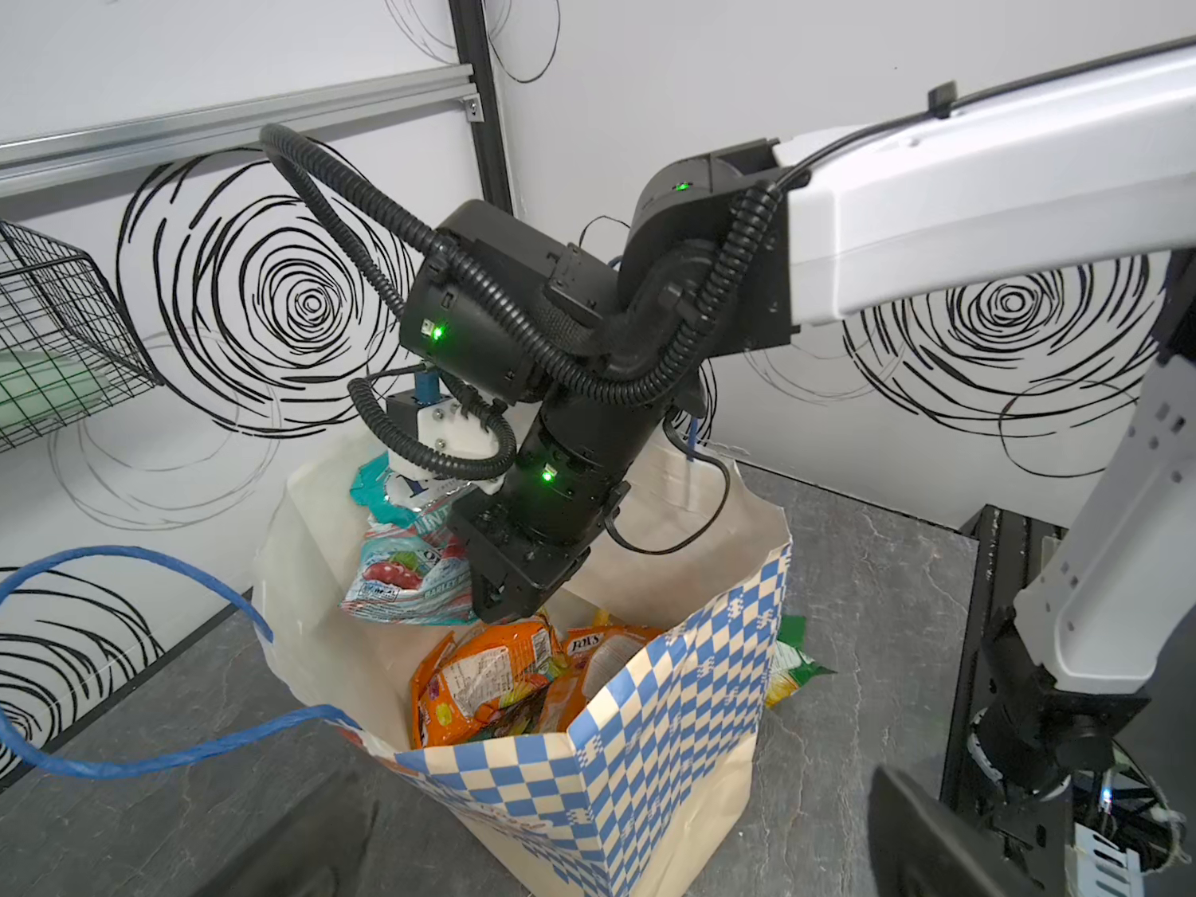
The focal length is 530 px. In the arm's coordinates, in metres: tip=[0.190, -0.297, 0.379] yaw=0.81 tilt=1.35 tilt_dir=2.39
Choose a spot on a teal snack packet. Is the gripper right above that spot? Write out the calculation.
Teal snack packet: pixel (405, 570)
Where the gripper would land: below the image
Gap right in the image ≈ -0.125 m
Gap up in the image ≈ 0.170 m
Image right, in the arm's axes = (cos(yaw), sin(yaw)) = (cos(0.81), sin(0.81)) = (0.689, 0.724)
Image up, in the arm's axes = (-sin(yaw), cos(yaw)) = (-0.724, 0.689)
Move = gap right * image right + gap up * image up = -0.125 * (0.689, 0.724) + 0.170 * (-0.724, 0.689) = (-0.209, 0.027) m
Goal = tip + move = (0.190, -0.297) + (-0.209, 0.027) = (-0.019, -0.270) m
Length of the move = sqrt((-0.209)^2 + 0.027^2) = 0.211 m
Lined up (within 0.02 m)? 0.211 >= 0.02, so no
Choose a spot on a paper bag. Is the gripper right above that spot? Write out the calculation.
Paper bag: pixel (605, 787)
Where the gripper would land: below the image
Gap right in the image ≈ -0.010 m
Gap up in the image ≈ 0.065 m
Image right, in the arm's axes = (cos(yaw), sin(yaw)) = (cos(0.81), sin(0.81)) = (0.689, 0.724)
Image up, in the arm's axes = (-sin(yaw), cos(yaw)) = (-0.724, 0.689)
Move = gap right * image right + gap up * image up = -0.010 * (0.689, 0.724) + 0.065 * (-0.724, 0.689) = (-0.054, 0.038) m
Goal = tip + move = (0.190, -0.297) + (-0.054, 0.038) = (0.136, -0.259) m
Length of the move = sqrt((-0.054)^2 + 0.038^2) = 0.066 m
Lined up (within 0.02 m)? 0.066 >= 0.02, so no
